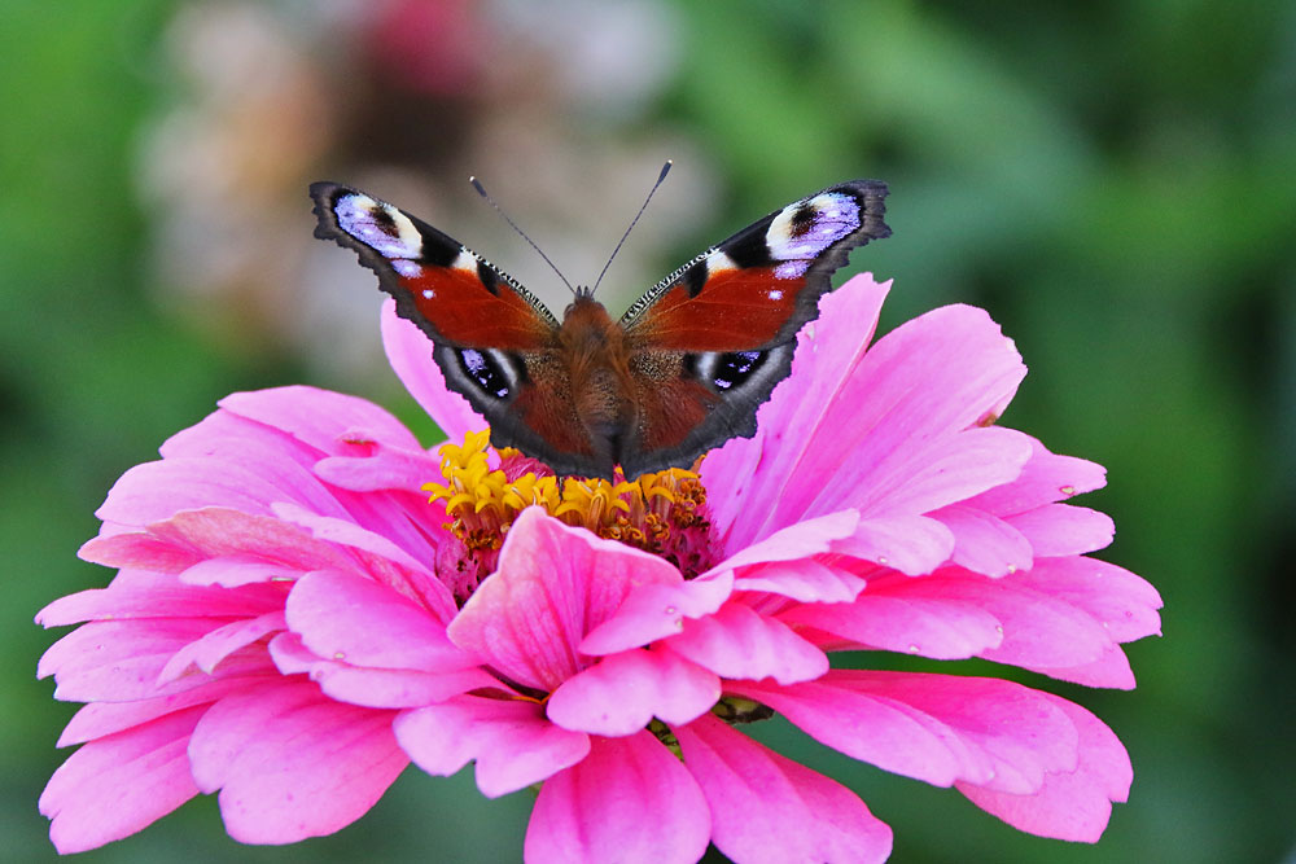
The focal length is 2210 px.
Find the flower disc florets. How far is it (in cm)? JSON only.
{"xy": [568, 500], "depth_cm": 21.1}
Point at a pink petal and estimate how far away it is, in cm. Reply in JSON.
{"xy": [931, 724], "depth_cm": 17.4}
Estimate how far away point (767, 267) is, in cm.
20.0
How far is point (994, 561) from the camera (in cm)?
17.7
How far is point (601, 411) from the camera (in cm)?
20.5
